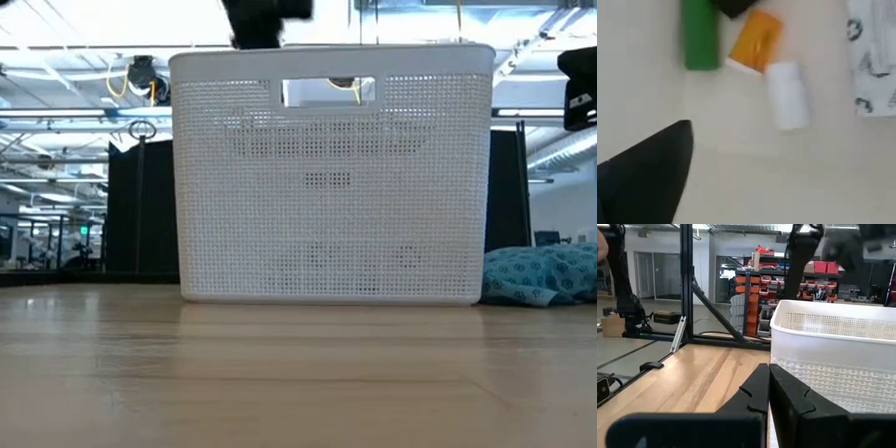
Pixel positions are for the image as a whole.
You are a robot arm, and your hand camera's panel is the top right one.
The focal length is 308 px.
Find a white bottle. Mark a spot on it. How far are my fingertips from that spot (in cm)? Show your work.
Where the fingertips would meet: at (794, 127), depth ≈ 11.0 cm
White bottle: at (784, 94), depth ≈ 34.9 cm
Ahead = object depth - fingertip depth = 34.9 - 11.0 = 23.9 cm
Right of the fingertips ≈ 1.1 cm
Down from the fingertips ≈ 0.4 cm
Straight-line distance = √(ahead² + right² + down²) = √(23.9² + 1.1² + 0.4²) = 23.9 cm
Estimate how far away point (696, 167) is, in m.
0.376
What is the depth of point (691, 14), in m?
0.358
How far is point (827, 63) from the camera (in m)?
0.339
